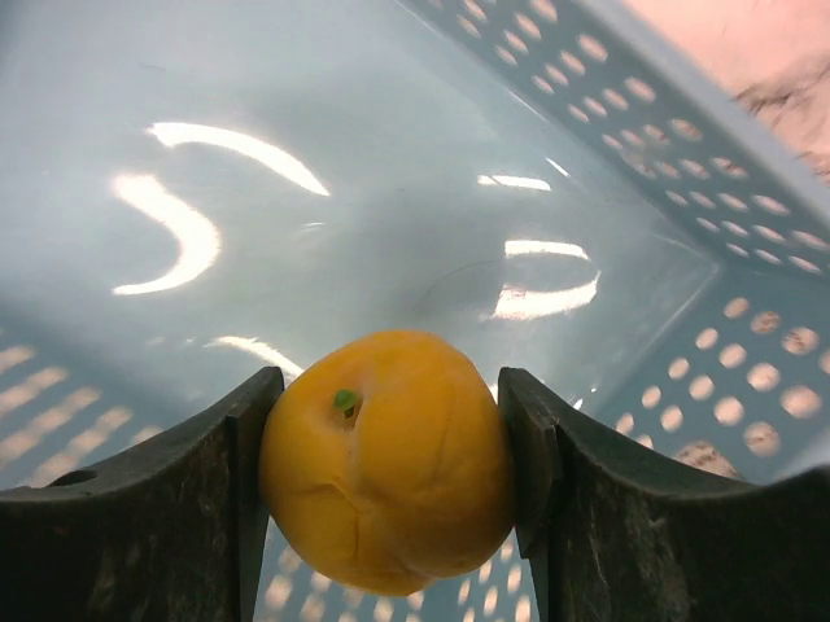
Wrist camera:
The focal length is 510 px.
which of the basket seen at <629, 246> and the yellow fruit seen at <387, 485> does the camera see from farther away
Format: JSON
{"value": "basket"}
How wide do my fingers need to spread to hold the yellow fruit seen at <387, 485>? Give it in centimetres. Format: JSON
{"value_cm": 5.3}
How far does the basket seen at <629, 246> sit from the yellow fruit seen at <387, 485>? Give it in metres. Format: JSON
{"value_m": 0.146}
